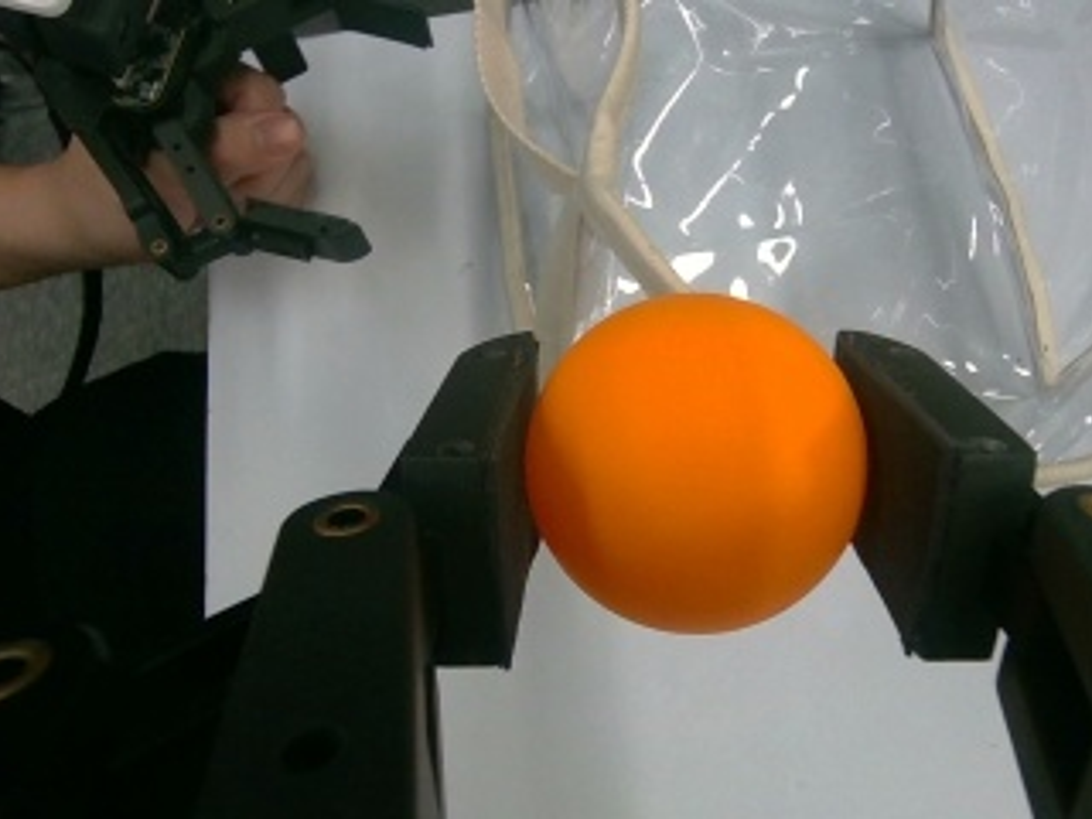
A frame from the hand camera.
Query: Next: the orange ball or the bag at (1028, 185), which is closer to the camera?
a: the orange ball
b: the bag
Result: a
Query: Grasp planning: width of the orange ball?
a: 42 mm
b: 20 mm
c: 92 mm
Result: a
